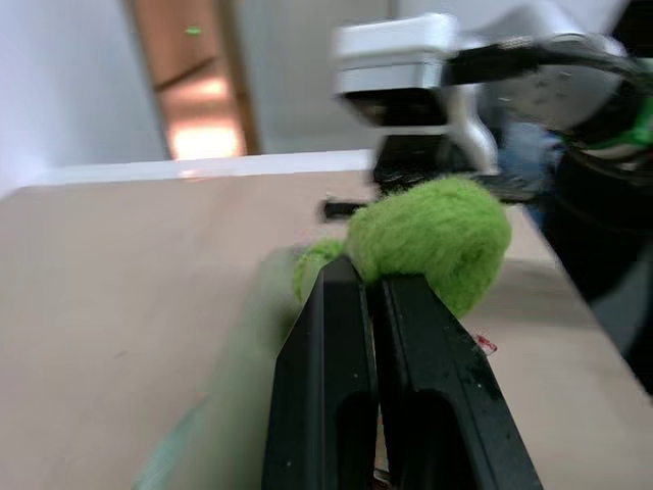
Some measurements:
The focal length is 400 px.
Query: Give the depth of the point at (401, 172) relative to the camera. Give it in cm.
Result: Looks like 20.6 centimeters.
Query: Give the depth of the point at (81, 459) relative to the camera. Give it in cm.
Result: Looks like 25.6 centimeters.
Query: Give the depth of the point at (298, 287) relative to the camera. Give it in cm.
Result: Looks like 11.1 centimeters.
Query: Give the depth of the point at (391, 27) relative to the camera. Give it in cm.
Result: Looks like 14.4 centimeters.
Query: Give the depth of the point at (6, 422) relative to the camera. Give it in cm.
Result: Looks like 28.4 centimeters.
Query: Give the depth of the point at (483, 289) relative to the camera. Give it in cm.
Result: Looks like 9.8 centimeters.
